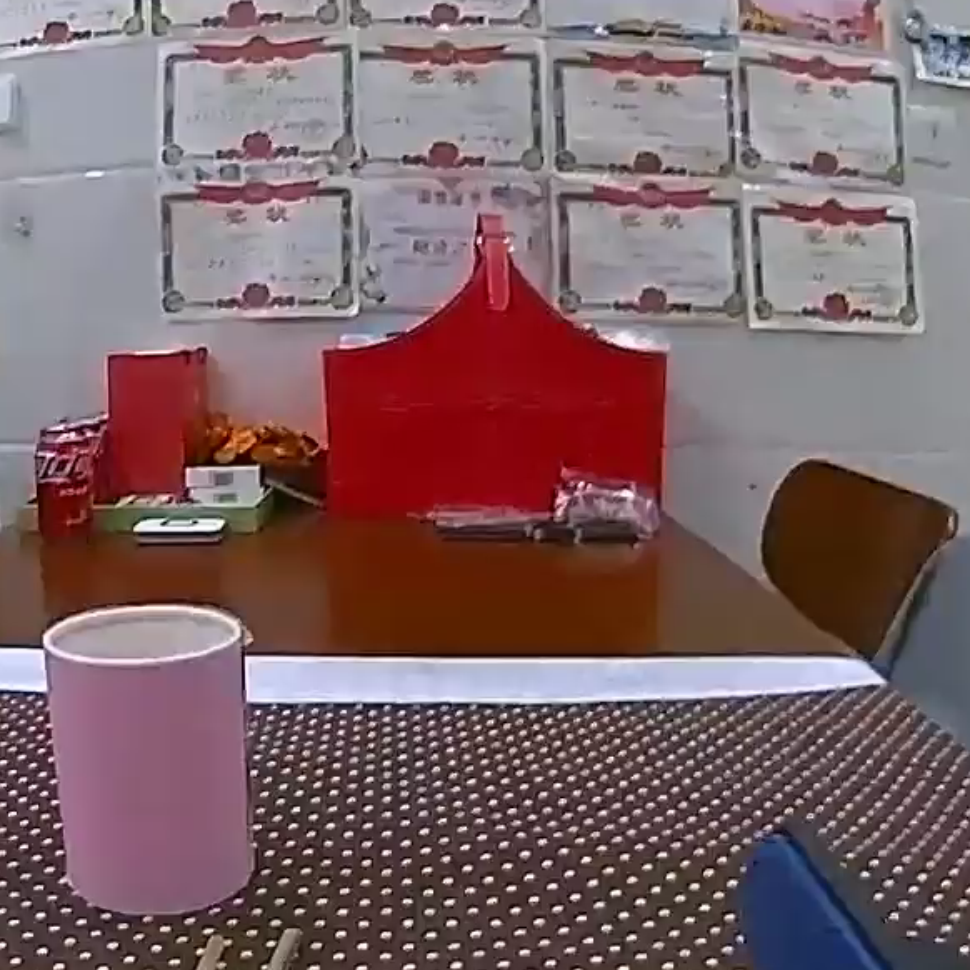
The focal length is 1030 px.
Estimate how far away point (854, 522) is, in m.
1.04
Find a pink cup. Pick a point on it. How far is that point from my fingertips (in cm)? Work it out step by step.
Where the fingertips would meet: at (341, 833), depth ≈ 12.9 cm
Pink cup: at (145, 685), depth ≈ 37.5 cm
Forward = object depth − fingertip depth = 37.5 − 12.9 = 24.6 cm
Right of the fingertips ≈ -7.0 cm
Down from the fingertips ≈ 1.4 cm
Distance = √(forward² + right² + down²) = √(24.6² + (-7.0)² + 1.4²) = 25.6 cm
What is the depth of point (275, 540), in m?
1.11
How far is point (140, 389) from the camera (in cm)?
129.2
